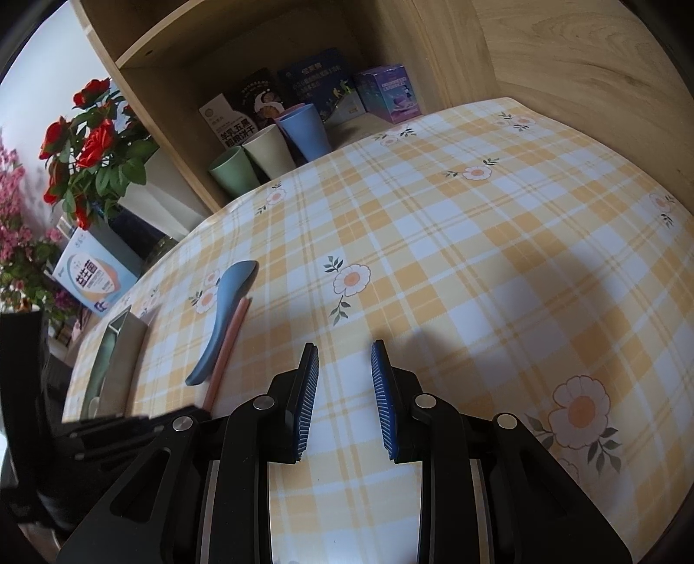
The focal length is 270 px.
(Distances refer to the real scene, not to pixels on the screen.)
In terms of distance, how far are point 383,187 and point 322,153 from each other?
24.4 cm

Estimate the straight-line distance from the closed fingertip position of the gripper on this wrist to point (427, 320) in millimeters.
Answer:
60

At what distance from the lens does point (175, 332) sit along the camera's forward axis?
27.0cm

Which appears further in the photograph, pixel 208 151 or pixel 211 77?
pixel 211 77

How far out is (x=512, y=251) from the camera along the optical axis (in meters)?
0.158

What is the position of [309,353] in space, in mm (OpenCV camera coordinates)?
(-14, 28, 112)

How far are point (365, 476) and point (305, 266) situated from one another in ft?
0.580

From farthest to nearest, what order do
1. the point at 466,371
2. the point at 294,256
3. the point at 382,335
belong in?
1. the point at 294,256
2. the point at 382,335
3. the point at 466,371

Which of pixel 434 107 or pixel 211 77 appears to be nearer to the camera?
pixel 434 107

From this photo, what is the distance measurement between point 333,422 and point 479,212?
0.617ft

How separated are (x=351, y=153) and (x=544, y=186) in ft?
0.902

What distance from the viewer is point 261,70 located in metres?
0.409

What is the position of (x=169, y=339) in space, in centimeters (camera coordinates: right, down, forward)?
(-20.7, 6.1, 26.8)

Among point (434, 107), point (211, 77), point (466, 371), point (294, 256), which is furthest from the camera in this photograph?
point (211, 77)

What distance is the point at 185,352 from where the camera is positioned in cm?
23.8

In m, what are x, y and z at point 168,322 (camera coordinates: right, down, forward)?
(-0.223, 0.045, 0.291)

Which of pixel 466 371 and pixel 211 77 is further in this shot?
pixel 211 77

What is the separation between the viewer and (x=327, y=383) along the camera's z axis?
0.520 feet

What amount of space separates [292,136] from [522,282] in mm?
432

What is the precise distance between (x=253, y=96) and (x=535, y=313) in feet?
1.992

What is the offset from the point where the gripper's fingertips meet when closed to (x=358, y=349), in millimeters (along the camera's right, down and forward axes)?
(9, 2, 36)

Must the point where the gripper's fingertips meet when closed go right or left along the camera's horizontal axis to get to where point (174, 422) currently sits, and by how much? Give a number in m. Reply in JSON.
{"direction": "left", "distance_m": 0.053}

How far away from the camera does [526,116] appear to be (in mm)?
263

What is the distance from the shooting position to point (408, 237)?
8.18 inches

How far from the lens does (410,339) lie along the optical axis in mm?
155

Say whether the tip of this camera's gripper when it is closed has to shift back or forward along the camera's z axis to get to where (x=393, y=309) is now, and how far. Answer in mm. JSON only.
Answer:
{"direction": "forward", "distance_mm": 43}

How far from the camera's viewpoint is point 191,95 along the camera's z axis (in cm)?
41.3
